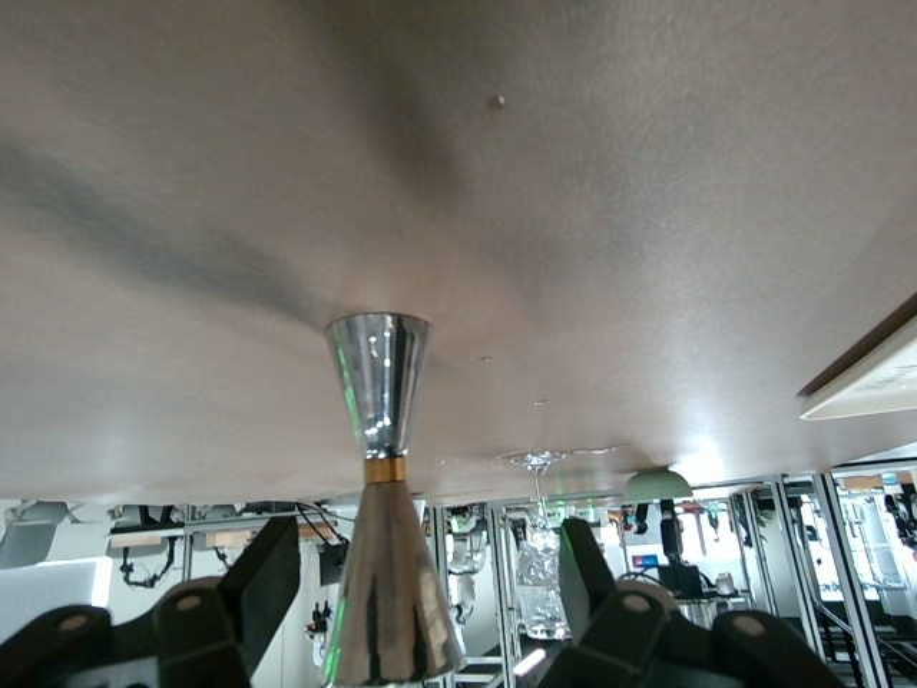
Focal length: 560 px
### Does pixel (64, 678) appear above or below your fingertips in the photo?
below

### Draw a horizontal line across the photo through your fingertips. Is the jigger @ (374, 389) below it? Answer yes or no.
no

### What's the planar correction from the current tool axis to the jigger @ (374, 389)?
22mm to the left, then 45mm up

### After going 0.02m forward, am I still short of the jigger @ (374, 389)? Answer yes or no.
yes

